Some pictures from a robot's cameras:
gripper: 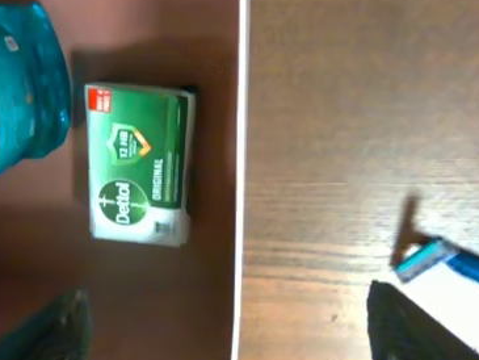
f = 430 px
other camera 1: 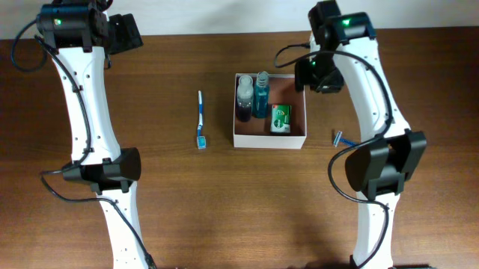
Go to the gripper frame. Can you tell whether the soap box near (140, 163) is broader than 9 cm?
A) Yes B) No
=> B)
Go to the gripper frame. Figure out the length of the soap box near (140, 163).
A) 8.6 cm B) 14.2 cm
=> A)
